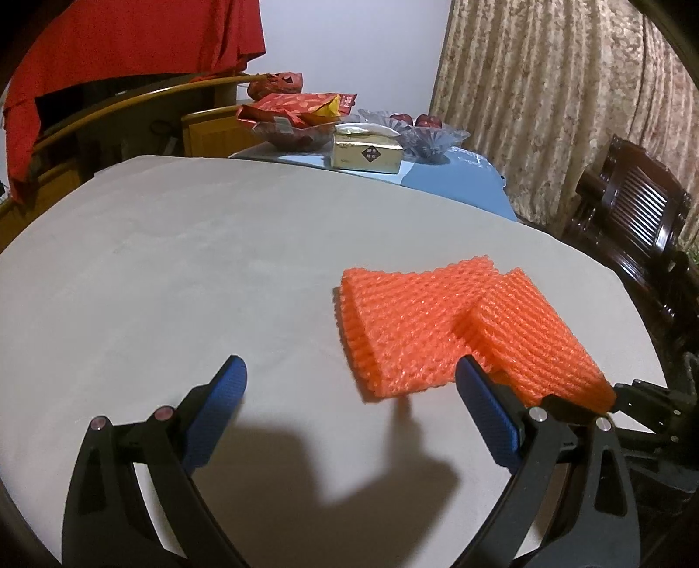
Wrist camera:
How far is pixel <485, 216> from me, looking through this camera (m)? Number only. 0.360
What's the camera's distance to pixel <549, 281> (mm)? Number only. 263
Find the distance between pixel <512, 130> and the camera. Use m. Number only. 1.548
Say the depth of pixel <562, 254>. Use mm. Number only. 323
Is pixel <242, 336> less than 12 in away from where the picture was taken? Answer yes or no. Yes.
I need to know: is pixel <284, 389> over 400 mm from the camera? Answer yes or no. No.
